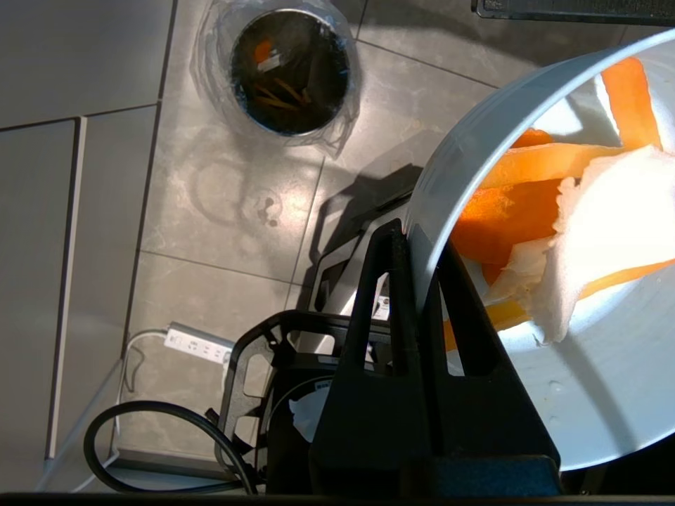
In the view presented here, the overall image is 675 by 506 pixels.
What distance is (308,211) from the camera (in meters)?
1.130

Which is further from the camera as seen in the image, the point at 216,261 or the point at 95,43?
the point at 216,261

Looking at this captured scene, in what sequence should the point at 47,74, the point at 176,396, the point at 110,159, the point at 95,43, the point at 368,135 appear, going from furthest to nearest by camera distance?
the point at 176,396
the point at 368,135
the point at 110,159
the point at 95,43
the point at 47,74

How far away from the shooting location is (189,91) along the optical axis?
1015mm

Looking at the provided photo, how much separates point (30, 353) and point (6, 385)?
0.053m

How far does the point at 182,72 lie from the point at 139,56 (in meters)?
0.249

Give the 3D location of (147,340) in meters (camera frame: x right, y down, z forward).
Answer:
(-0.493, 0.229, 1.228)

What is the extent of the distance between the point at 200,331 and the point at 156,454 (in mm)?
442

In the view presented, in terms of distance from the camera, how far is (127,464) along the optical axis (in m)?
1.352

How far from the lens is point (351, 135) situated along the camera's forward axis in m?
1.064

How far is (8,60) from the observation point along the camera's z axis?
1.451 ft

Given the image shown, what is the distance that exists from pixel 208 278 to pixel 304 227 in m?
0.276

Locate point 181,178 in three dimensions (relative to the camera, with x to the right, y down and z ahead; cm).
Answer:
(-35.7, -17.2, 108.2)

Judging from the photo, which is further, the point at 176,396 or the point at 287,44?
the point at 176,396

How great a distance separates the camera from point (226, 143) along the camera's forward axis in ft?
3.479

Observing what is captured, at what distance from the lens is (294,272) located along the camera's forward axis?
1.188 m

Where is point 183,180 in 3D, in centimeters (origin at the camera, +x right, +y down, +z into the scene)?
(-35.3, -16.6, 108.5)

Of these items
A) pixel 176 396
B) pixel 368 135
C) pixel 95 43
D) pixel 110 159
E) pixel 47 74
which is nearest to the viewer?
pixel 47 74

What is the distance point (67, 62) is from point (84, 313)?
0.429 metres

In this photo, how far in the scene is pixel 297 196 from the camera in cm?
111.5

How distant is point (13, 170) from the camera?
19.42 inches

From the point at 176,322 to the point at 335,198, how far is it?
0.525 meters

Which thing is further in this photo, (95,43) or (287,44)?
(287,44)
